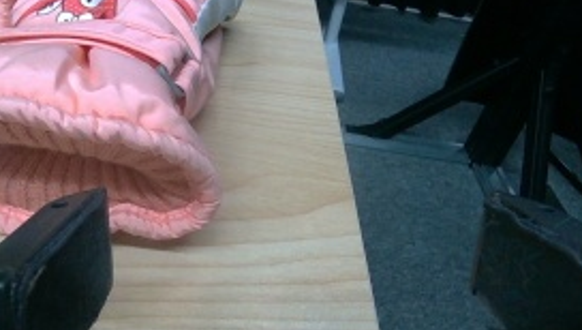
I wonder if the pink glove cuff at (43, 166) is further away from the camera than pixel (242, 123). no
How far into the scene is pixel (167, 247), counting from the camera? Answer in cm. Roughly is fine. I'd say 15 centimeters.
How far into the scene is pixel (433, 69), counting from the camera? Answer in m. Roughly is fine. That's 1.74 meters.
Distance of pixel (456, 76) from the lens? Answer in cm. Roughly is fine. Looks like 128 centimeters.
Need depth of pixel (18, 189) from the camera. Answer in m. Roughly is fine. I'd estimate 0.14 meters.
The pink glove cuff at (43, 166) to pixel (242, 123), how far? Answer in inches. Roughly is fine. They're about 4 inches apart.
